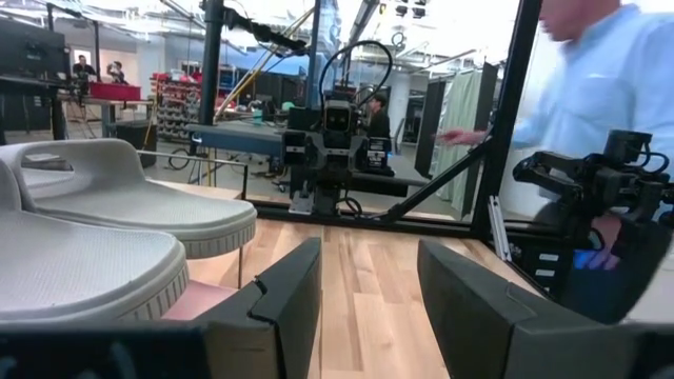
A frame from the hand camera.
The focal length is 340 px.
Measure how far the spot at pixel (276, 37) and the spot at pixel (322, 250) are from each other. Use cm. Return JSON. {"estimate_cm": 98.4}
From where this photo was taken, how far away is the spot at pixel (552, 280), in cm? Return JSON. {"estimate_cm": 88.5}
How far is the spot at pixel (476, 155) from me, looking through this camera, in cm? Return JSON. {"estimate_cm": 77.5}
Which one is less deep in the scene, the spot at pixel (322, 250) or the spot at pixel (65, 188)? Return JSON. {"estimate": "spot at pixel (65, 188)"}
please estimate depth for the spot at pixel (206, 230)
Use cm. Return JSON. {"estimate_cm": 22.7}
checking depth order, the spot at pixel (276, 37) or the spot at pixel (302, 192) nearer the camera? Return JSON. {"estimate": "spot at pixel (302, 192)"}
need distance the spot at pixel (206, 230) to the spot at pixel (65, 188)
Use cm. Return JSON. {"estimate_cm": 16.1}
